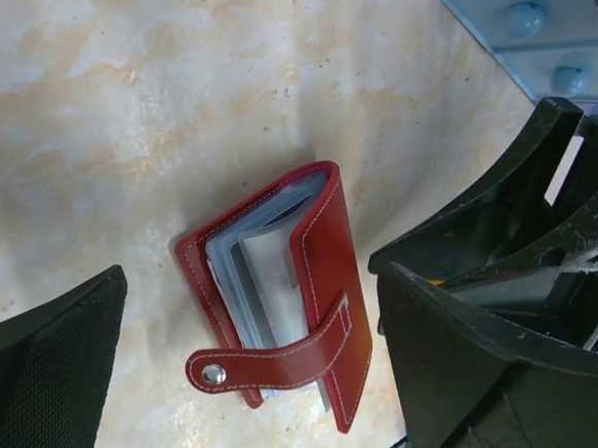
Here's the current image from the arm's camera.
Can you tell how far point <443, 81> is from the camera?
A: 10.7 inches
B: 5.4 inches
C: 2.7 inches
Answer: A
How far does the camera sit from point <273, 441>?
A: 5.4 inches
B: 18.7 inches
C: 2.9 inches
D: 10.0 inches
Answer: D
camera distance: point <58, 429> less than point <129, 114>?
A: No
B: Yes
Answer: B
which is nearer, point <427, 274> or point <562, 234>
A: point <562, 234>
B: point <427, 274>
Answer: A
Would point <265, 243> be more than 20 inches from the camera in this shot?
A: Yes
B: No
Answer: B
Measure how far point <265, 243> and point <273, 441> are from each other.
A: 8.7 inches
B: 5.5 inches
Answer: B
